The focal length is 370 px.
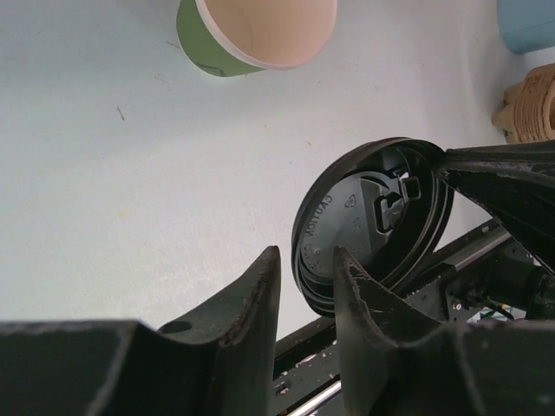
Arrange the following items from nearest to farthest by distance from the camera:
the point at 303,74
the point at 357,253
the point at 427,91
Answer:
1. the point at 357,253
2. the point at 303,74
3. the point at 427,91

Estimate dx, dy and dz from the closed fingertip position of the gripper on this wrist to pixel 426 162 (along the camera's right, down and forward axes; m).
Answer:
(0.058, -0.040, 0.020)

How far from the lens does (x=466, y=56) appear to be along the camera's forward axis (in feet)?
1.438

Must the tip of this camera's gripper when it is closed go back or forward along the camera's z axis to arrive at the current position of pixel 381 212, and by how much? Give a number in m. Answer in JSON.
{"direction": "forward", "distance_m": 0.029}

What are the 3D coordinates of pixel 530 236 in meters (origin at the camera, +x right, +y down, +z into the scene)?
(0.111, 0.012, 0.153)

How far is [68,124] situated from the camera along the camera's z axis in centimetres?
27.0

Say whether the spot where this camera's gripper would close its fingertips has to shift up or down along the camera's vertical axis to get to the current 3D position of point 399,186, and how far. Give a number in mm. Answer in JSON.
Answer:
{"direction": "up", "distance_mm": 29}

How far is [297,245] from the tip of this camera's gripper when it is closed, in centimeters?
0.5

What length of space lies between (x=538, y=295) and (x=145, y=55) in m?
0.478

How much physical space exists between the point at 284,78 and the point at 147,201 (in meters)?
0.160

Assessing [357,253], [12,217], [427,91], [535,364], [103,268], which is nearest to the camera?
[535,364]

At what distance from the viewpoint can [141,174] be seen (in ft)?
0.966

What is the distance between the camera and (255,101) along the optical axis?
0.327 meters

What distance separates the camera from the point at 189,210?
313mm

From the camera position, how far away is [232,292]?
98mm

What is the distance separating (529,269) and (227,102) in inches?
16.51

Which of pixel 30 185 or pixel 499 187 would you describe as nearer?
pixel 499 187

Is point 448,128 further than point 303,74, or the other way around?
point 448,128

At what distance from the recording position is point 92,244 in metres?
0.285

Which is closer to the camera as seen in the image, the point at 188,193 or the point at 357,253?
the point at 357,253

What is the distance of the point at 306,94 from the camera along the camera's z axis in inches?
13.69

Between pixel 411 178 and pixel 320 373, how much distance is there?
289 mm

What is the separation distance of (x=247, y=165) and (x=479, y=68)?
338 mm

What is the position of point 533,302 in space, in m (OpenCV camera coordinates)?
(0.310, 0.114, 0.421)

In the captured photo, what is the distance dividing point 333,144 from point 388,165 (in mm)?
207

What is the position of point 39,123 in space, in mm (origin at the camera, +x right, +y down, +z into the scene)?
(-159, -57, 263)

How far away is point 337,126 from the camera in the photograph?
0.368m
